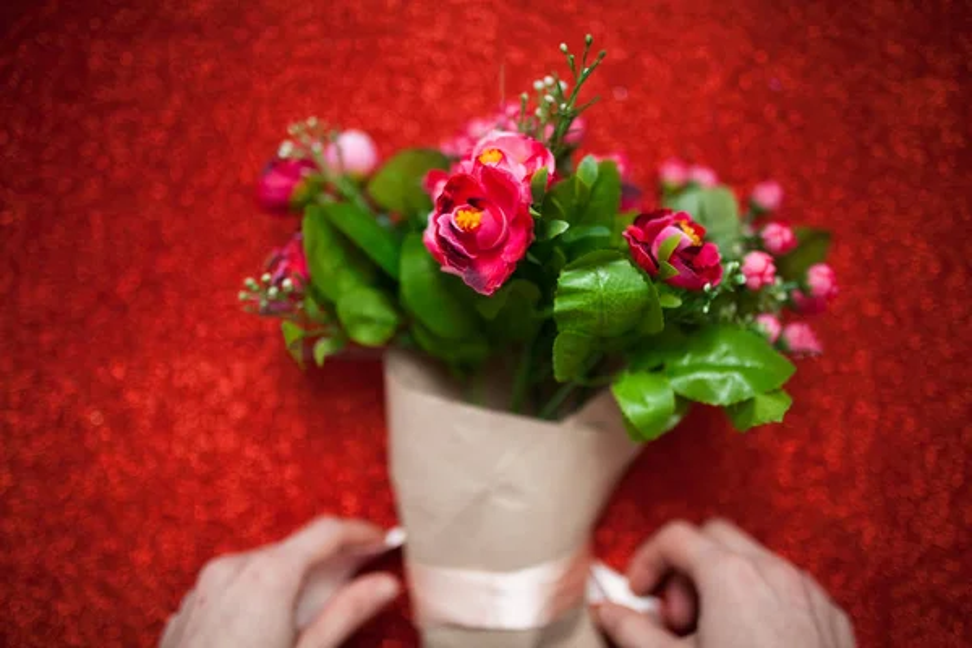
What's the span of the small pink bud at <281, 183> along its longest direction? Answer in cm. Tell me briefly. My estimate is 2.8 cm.
